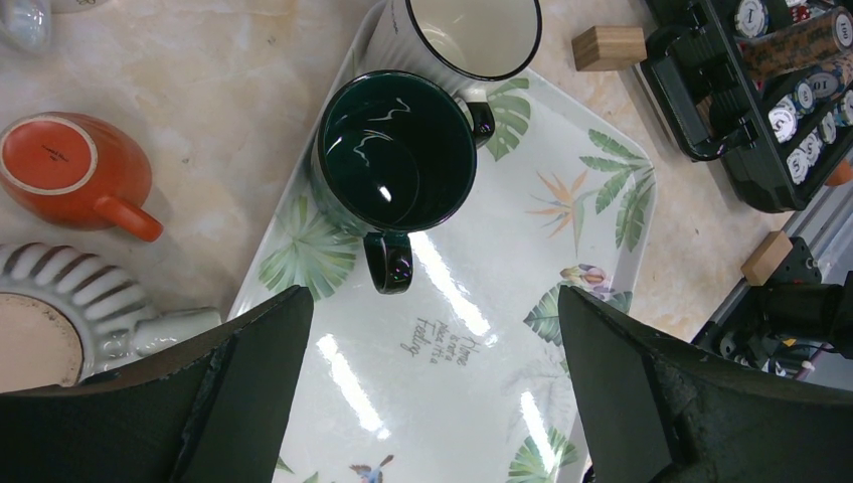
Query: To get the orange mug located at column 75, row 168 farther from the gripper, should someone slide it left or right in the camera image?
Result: Left.
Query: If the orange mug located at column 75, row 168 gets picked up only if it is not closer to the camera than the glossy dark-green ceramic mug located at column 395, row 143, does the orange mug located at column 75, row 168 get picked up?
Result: No.
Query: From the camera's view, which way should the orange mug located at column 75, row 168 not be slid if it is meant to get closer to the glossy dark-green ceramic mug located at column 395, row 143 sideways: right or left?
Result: Left.
